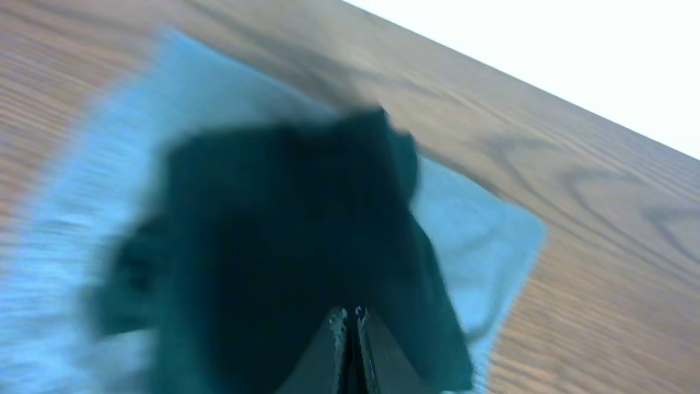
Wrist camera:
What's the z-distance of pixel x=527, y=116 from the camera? 14.4 inches.
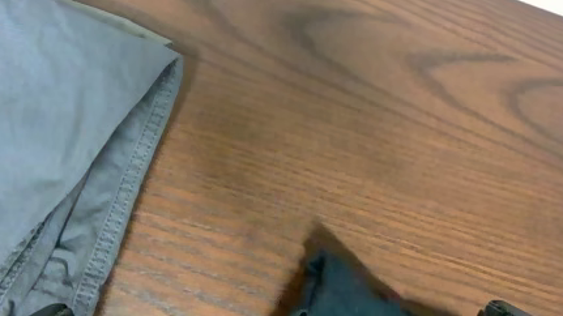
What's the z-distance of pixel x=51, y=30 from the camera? 9.7 inches.
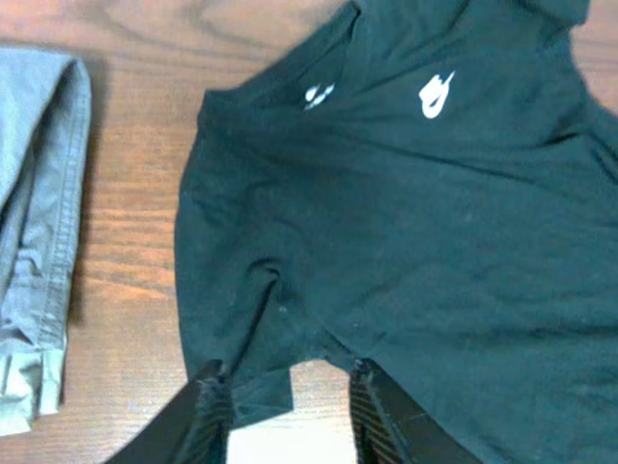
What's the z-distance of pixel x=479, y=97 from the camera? 15.2 inches.
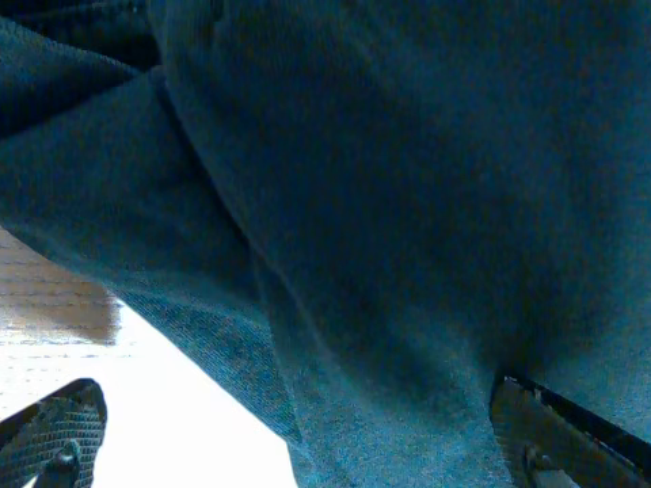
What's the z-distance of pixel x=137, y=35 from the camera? 3.3 inches.
